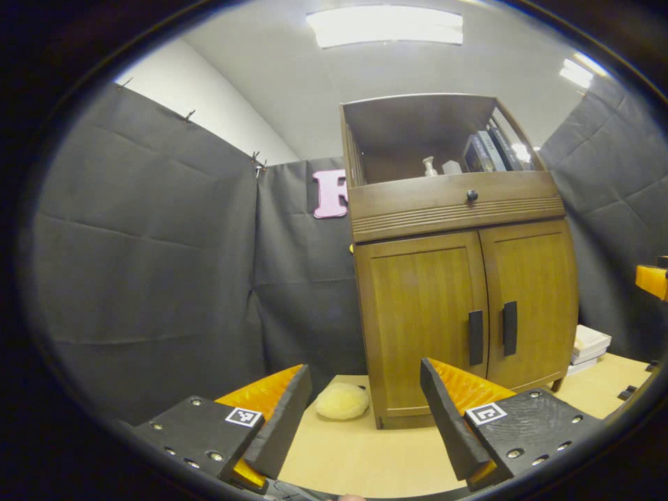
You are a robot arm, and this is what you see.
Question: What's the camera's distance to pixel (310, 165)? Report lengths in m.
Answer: roughly 1.145 m

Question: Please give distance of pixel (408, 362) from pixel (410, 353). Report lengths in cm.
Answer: roughly 2.4 cm

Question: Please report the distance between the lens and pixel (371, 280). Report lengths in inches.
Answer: roughly 16.7 in

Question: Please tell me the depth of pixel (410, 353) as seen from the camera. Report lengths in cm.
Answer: roughly 37.8 cm

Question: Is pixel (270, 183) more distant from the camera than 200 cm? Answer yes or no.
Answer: no

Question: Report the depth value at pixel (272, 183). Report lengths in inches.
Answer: roughly 46.4 in

